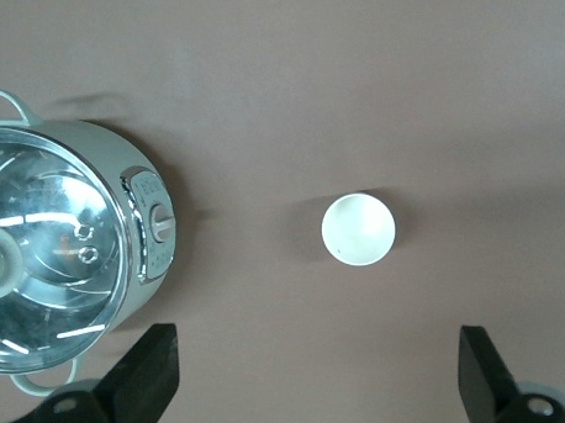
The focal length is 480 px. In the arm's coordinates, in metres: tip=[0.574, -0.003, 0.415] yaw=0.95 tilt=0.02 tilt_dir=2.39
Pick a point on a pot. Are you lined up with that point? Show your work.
Pot: at (63, 213)
Going straight down, the gripper lands at: (338, 203)
Gap right in the picture ~ -0.290 m
Gap up in the picture ~ -0.003 m
Picture right, in the arm's axes = (cos(yaw), sin(yaw)) = (cos(0.95), sin(0.95)) = (0.582, 0.813)
Picture up, in the arm's axes = (-sin(yaw), cos(yaw)) = (-0.813, 0.582)
Move = gap right * picture right + gap up * picture up = -0.290 * (0.582, 0.813) + (-0.003) * (-0.813, 0.582) = (-0.166, -0.238) m
New position = tip + move = (0.574, -0.003) + (-0.166, -0.238) = (0.408, -0.241) m
Length of the move = sqrt((-0.166)**2 + (-0.238)**2) = 0.290 m
Lined up (within 0.02 m)? 0.290 >= 0.02, so no
